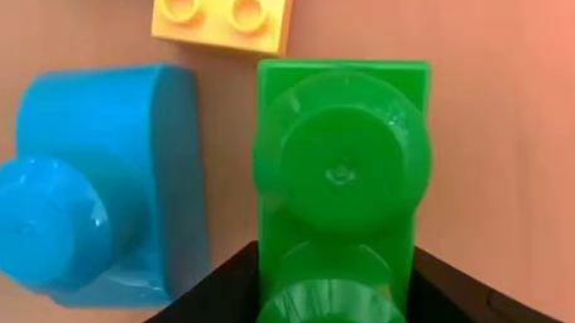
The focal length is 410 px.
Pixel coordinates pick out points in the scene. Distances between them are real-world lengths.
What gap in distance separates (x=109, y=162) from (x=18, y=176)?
1.6cm

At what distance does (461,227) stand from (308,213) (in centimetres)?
7.5

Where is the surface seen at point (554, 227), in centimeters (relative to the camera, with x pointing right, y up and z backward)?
(7.9, -2.0, -12.0)

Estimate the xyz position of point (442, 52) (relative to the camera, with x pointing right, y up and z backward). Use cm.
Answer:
(4.4, 3.1, -11.7)

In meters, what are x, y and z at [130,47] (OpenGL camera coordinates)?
(-0.047, 0.034, -0.122)

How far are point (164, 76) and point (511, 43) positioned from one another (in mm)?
94

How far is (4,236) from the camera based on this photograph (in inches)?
2.75

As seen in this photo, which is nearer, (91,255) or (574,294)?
(91,255)

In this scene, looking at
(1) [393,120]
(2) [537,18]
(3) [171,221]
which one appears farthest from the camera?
(2) [537,18]

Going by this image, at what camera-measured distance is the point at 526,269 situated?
0.122 m

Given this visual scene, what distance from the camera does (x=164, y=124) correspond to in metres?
0.094

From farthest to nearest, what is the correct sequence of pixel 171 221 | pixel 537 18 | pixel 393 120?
pixel 537 18 > pixel 171 221 > pixel 393 120

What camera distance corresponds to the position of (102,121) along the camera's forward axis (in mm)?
83

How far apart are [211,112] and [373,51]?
0.165 feet

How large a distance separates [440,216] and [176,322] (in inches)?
3.48

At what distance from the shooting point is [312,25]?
0.388ft

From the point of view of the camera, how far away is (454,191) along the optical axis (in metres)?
0.121

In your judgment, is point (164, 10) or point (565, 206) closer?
point (164, 10)

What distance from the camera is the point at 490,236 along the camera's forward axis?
0.122 meters

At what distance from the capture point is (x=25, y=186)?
0.235 feet

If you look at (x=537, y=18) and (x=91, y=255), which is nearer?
(x=91, y=255)

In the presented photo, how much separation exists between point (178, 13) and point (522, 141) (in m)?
0.101

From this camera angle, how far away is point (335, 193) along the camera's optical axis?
0.215 ft
